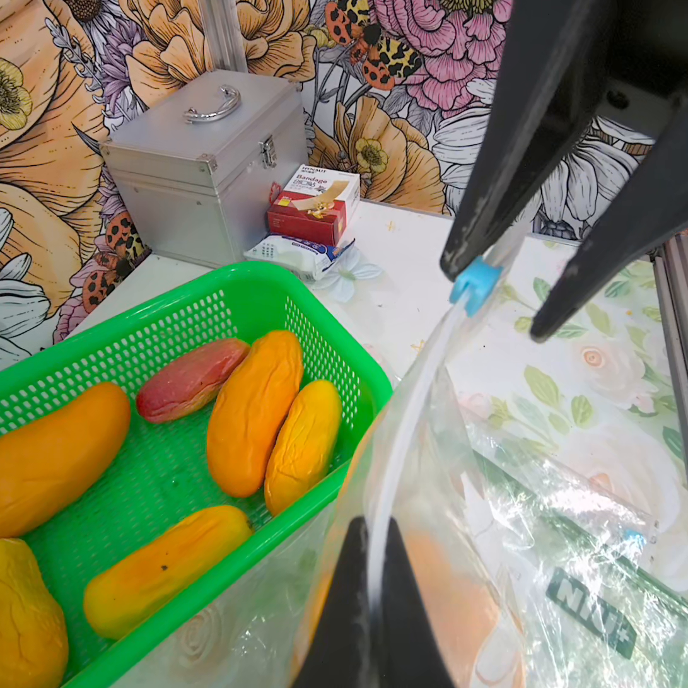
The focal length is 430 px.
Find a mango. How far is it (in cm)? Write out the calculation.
Pixel: (30, 472)
Edge pixels: (10, 432), (57, 513)
Apparent span = sqrt((57 - 10)^2 + (513 - 432)^2) = 94 px
Actual span: about 7.6 cm
Distance from the camera = focal length * actual span / apparent span = 430 * 7.6 / 94 = 34.8 cm
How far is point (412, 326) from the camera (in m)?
0.541
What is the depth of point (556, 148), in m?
0.117
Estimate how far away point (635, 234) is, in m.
0.093
